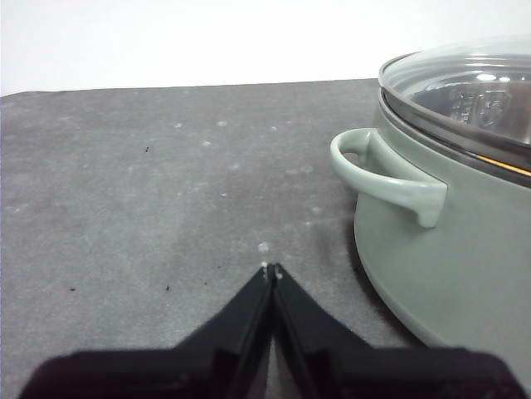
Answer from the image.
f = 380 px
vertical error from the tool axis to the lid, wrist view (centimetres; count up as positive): 4.7
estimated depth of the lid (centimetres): 30.4
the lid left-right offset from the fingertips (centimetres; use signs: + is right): 15.6
